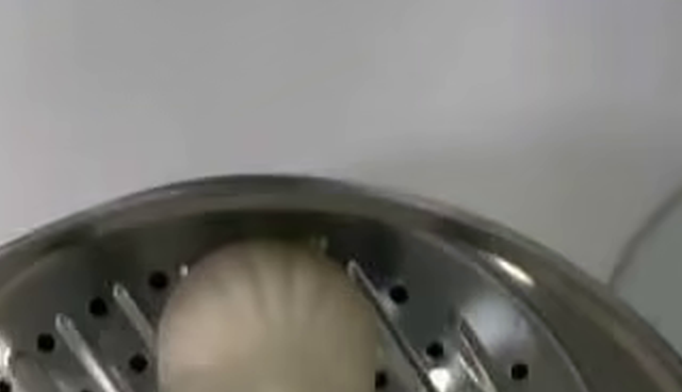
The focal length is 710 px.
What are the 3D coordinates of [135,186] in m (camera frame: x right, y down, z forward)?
(-0.115, -0.006, 0.384)

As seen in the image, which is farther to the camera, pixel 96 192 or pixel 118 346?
pixel 96 192

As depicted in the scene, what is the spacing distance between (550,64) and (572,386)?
22.4 centimetres

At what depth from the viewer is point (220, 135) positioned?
1.292ft

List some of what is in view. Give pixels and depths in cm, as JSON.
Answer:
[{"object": "bun", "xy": [267, 354], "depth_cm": 22.5}]

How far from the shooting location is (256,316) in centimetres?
23.0

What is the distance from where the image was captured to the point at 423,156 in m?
0.416

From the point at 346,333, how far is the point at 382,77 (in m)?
0.208

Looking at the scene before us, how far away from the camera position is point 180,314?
9.06 inches

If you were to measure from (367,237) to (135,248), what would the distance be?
0.080 meters

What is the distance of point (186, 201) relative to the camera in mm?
193

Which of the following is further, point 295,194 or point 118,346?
point 118,346

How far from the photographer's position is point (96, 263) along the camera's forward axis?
0.235 metres

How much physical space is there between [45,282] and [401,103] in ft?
0.789

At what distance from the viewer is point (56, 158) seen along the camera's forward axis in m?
0.376

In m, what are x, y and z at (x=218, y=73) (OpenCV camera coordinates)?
(-0.069, -0.068, 0.394)

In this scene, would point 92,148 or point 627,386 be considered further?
point 92,148

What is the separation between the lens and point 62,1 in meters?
0.377
